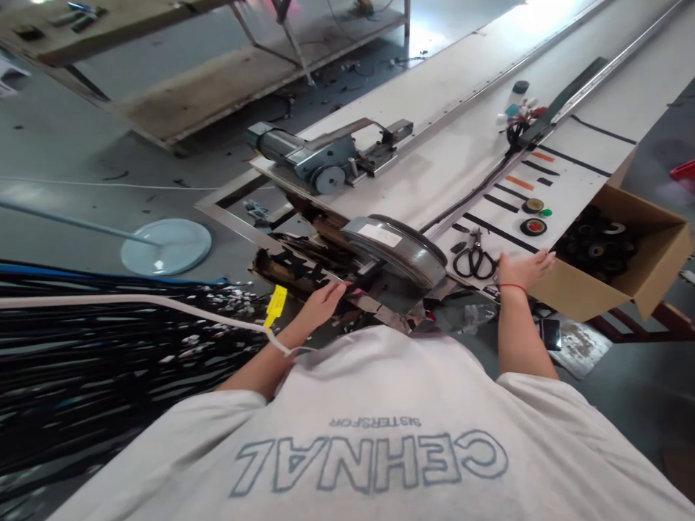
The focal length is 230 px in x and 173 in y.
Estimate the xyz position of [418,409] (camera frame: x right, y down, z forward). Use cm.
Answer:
(6.3, 17.5, 20.0)

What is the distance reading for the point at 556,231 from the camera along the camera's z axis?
46.4 centimetres

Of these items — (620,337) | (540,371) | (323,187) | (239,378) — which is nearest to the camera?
(540,371)

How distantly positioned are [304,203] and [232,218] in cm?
23.5

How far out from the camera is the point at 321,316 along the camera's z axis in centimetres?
43.6

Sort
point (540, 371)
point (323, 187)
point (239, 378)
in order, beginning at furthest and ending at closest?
point (323, 187), point (239, 378), point (540, 371)

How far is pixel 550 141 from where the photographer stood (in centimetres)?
55.2

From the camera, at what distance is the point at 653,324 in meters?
0.61

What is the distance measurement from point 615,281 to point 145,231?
99.55 inches

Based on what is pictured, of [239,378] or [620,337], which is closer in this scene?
[239,378]

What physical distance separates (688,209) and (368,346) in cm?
261.1

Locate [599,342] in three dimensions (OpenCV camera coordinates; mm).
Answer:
(1174, 522, 831)

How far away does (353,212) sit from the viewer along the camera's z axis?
0.59 m

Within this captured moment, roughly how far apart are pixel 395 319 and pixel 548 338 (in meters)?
0.90

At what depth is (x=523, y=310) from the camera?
1.125ft

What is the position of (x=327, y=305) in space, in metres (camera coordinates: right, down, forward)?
(-0.031, 0.105, 0.440)

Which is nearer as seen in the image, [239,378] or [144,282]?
[239,378]

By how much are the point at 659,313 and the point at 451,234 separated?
37.34 inches

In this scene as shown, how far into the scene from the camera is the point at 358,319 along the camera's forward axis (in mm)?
1377

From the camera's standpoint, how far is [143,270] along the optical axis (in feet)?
6.20

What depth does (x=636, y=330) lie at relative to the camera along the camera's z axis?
2.290ft

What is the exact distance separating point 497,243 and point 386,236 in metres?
0.33
